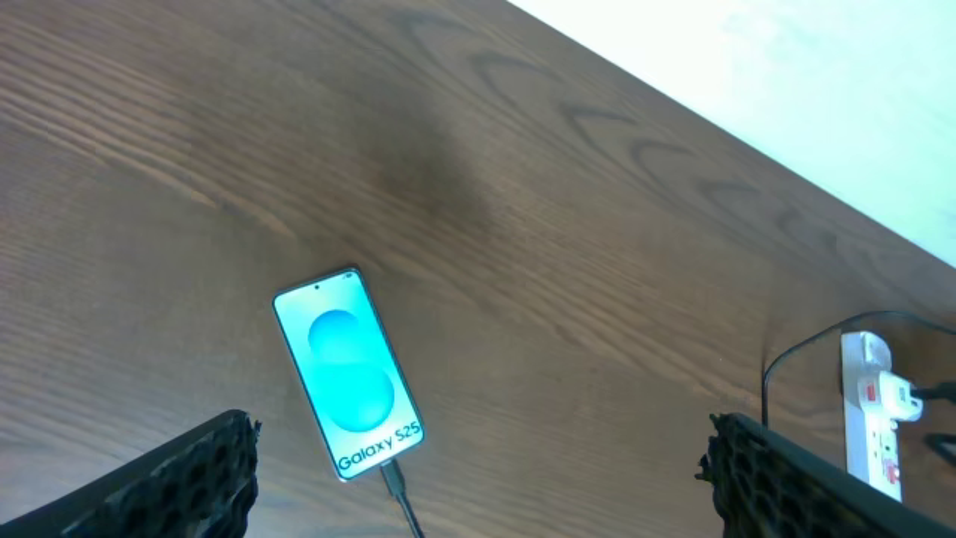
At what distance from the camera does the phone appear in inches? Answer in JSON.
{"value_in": 14.3}
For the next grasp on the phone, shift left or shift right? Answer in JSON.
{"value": "left"}
